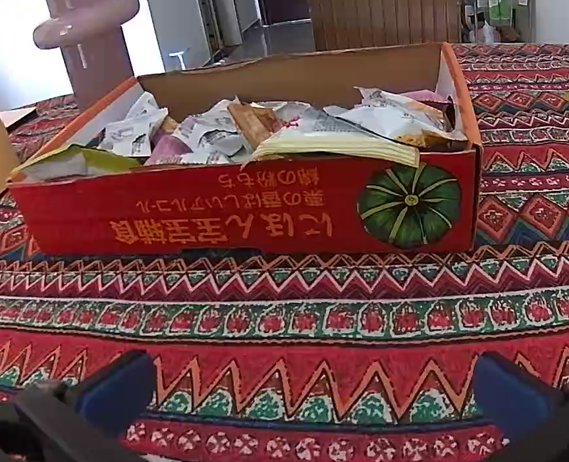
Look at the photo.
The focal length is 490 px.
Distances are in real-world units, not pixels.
**Question:** What is the Euclidean distance between the spot at (81, 355) and the spot at (528, 326)?
**Answer:** 0.250m

**Question:** Which is closest to the camera between the spot at (280, 248) and the spot at (253, 423)?
**Answer:** The spot at (253, 423)

**Question:** Who is nearer to the camera, the spot at (528, 326) or the spot at (401, 285)?
**Answer:** The spot at (528, 326)

**Question:** Which of the two, the spot at (81, 355) or the spot at (53, 428), is further from the camera?
**Answer:** The spot at (81, 355)

**Question:** Distance of the spot at (365, 29) from the lens?
**Answer:** 1.155m

